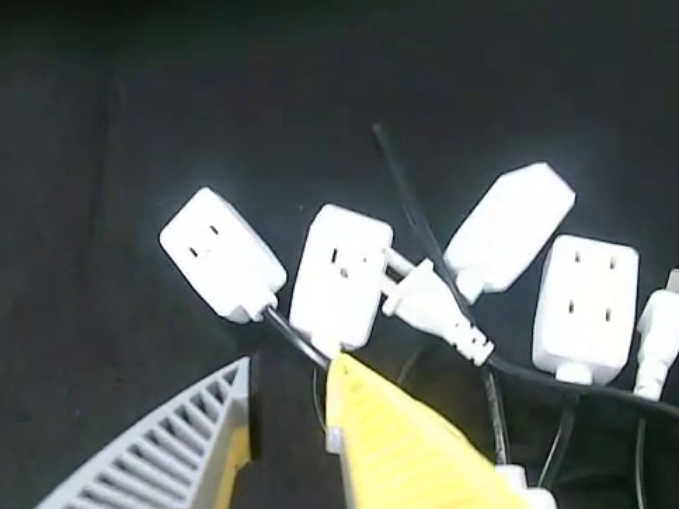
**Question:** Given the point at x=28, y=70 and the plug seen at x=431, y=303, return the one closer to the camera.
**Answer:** The plug seen at x=431, y=303, by the look of it.

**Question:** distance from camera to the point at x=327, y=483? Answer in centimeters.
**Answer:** 21.2cm or so.

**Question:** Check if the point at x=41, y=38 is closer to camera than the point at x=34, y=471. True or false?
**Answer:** false

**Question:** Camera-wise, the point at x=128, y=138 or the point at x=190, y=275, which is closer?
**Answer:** The point at x=190, y=275 is closest.

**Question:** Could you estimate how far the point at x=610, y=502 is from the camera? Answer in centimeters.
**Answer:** I'd say 21.2cm.

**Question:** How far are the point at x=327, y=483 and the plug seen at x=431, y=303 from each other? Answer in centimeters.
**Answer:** I get 7.0cm.

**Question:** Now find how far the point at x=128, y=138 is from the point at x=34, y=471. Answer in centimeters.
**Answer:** That's roughly 14.7cm.

